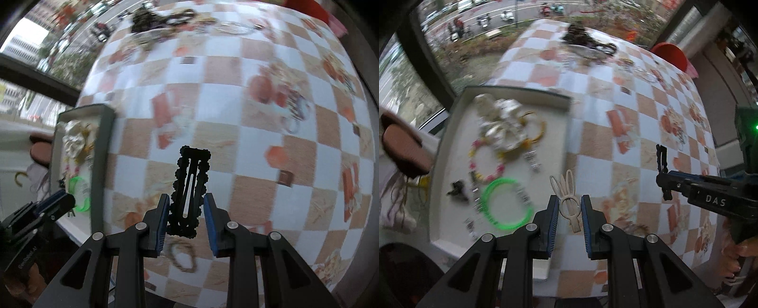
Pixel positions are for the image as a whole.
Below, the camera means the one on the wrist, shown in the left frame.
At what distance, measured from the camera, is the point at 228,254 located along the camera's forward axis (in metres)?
0.065

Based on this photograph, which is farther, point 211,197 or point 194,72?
point 194,72

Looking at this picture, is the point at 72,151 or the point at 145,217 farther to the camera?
the point at 72,151

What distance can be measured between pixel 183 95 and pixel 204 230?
0.675 feet

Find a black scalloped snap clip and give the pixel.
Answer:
(189, 189)

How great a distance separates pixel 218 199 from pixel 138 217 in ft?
0.435

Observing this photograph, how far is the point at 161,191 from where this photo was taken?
8.28 inches

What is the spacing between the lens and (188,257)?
19.0cm

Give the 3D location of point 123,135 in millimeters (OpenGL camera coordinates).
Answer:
(-109, 46, -238)

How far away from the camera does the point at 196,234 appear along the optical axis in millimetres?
117

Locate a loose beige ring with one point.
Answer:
[183, 256]

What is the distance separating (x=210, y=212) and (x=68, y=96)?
86.1 cm

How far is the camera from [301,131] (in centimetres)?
16.0

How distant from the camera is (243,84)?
189 millimetres

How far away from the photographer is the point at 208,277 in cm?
17.7

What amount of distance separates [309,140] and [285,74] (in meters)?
0.116

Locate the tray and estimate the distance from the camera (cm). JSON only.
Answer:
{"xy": [98, 165], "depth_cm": 22.4}

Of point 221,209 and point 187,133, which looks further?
point 187,133

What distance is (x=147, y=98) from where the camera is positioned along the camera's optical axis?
231 millimetres

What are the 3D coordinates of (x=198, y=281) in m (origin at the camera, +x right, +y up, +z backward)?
(0.021, -0.199, -0.180)
